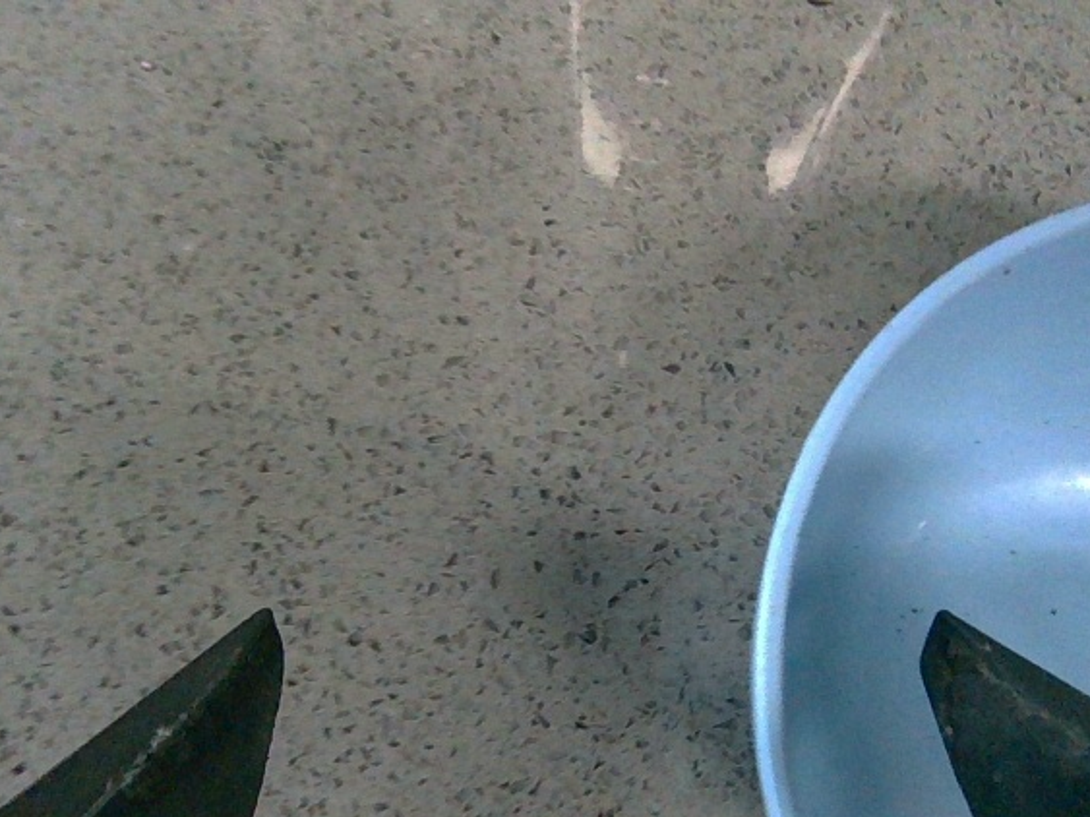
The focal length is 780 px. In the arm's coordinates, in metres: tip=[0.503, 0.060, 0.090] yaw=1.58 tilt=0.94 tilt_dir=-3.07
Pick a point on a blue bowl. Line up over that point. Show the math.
Blue bowl: at (967, 483)
Where the gripper would land: (584, 689)
Offset right in the picture ≈ 0.071 m
Offset up in the picture ≈ 0.036 m
Picture right, in the arm's axes = (cos(yaw), sin(yaw)) = (cos(1.58), sin(1.58)) = (-0.009, 1.000)
Picture up, in the arm's axes = (-sin(yaw), cos(yaw)) = (-1.000, -0.009)
Move = offset right × picture right + offset up × picture up = 0.071 × (-0.009, 1.000) + 0.036 × (-1.000, -0.009) = (-0.037, 0.071) m
Target = tip + move = (0.503, 0.060) + (-0.037, 0.071) = (0.466, 0.131) m
Length of the move = √((-0.037)² + 0.071²) = 0.080 m
Lined up to begin with (within 0.02 m)? 0.080 ≥ 0.02, so no
